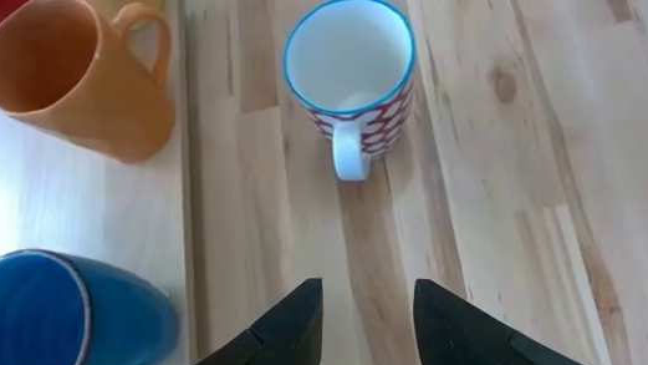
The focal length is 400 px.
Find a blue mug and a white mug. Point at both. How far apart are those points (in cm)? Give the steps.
Blue mug: pixel (59, 317), depth ≈ 25.7 cm
White mug: pixel (350, 50), depth ≈ 28.1 cm
Difference across the image ≈ 26.1 cm
Depth difference = 28.1 - 25.7 = 2.4 cm
Straight-line distance = √(difference across the image² + depth difference²) = √(26.1² + 2.4²) = 26.2 cm
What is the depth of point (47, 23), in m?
0.271
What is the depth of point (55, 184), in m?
0.343
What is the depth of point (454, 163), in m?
0.332
